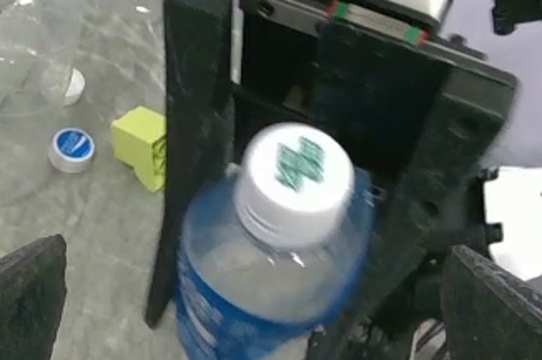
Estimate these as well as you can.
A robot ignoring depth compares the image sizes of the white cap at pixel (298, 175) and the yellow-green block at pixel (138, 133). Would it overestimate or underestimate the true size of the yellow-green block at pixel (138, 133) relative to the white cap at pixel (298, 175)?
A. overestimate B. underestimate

B. underestimate

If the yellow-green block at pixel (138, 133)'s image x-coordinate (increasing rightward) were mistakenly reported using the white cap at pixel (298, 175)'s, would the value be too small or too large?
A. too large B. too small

A. too large

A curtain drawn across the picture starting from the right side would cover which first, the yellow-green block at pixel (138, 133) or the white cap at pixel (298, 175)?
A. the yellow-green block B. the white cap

B. the white cap

